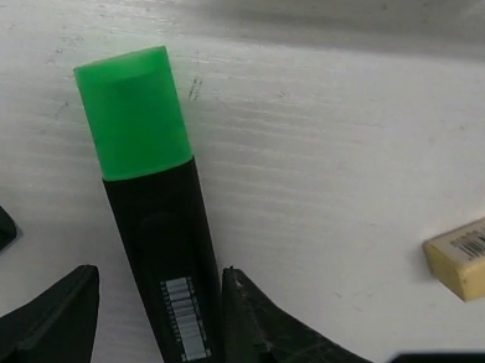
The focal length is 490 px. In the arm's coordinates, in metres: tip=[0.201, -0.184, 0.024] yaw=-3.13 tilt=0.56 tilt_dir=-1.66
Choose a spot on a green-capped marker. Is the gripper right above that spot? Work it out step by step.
Green-capped marker: pixel (128, 92)
Spot straight below the gripper: (157, 278)
Offset right in the image ≈ -0.006 m
Offset up in the image ≈ 0.056 m
Image right, in the arm's axes = (cos(yaw), sin(yaw)) = (cos(-3.13), sin(-3.13)) = (-1.000, -0.012)
Image up, in the arm's axes = (-sin(yaw), cos(yaw)) = (0.012, -1.000)
Move = offset right × image right + offset up × image up = -0.006 × (-1.000, -0.012) + 0.056 × (0.012, -1.000) = (0.007, -0.056) m
Goal = tip + move = (0.201, -0.184) + (0.007, -0.056) = (0.208, -0.240) m
Length of the move = √(0.007² + (-0.056)²) = 0.056 m
Lined up (within 0.02 m)? 0.056 ≥ 0.02, so no
